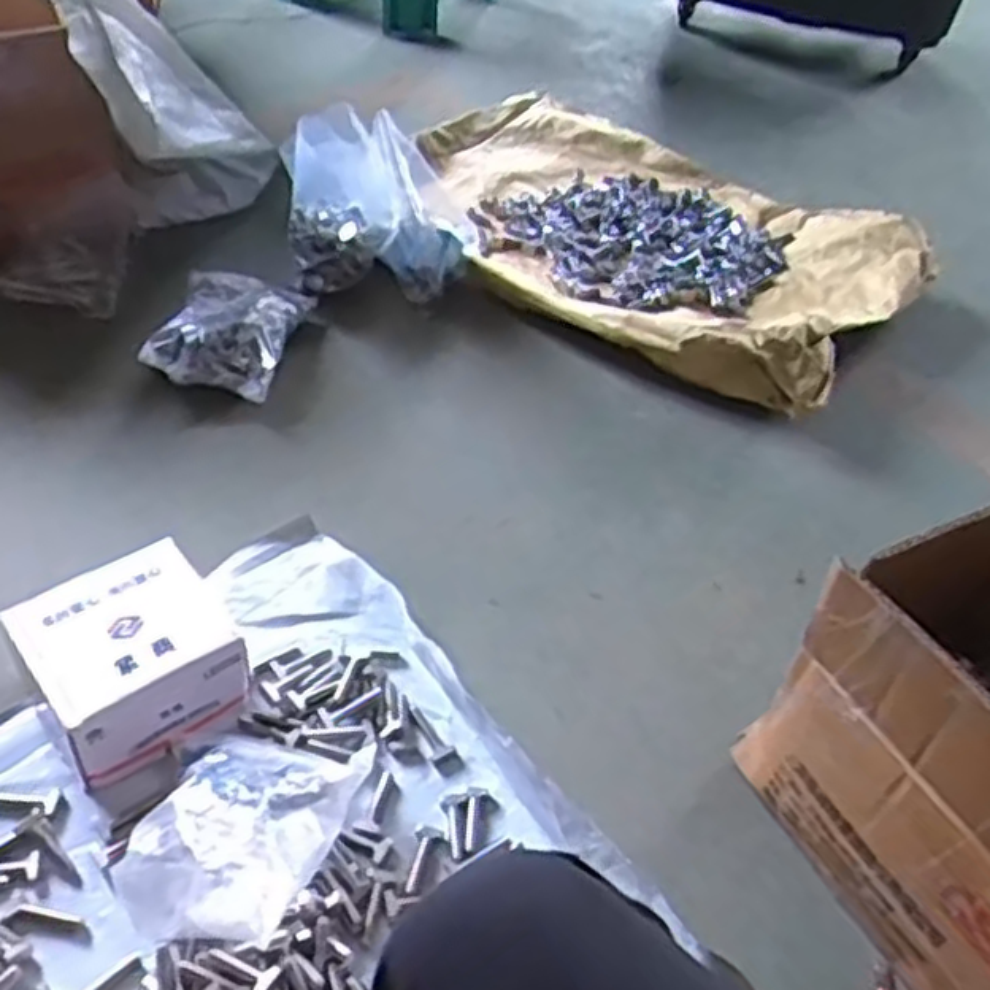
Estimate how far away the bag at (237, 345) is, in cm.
115.6
